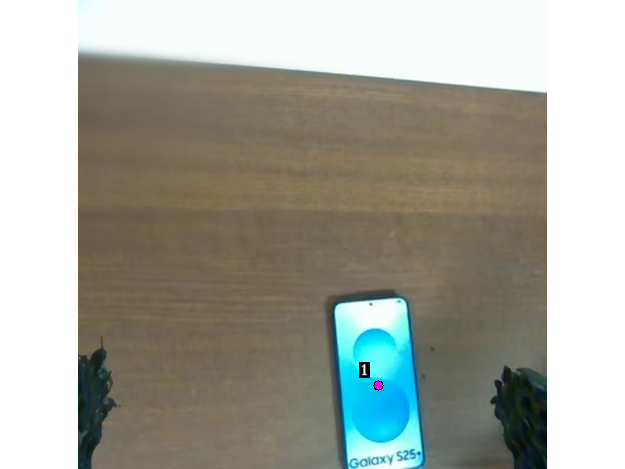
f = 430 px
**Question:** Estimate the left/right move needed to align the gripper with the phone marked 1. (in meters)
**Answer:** 0.063 to the right

